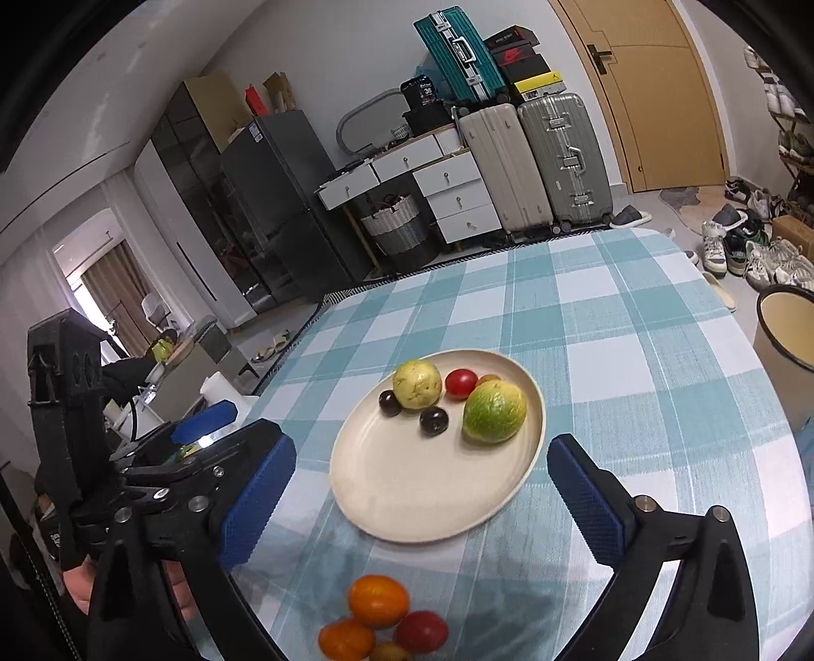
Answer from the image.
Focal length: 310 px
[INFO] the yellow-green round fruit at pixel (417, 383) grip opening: 2 inches.
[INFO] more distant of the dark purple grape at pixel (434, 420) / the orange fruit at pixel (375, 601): The dark purple grape.
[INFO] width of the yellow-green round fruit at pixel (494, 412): 2 inches.
